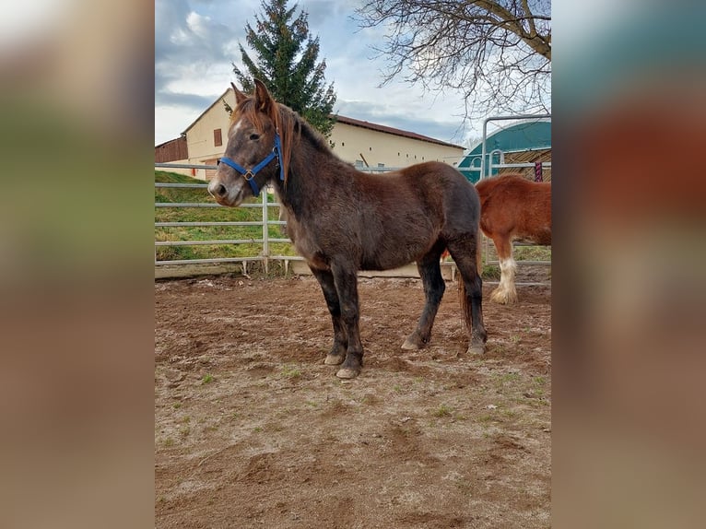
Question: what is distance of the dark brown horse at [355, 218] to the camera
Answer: Roughly 270.3 centimeters.

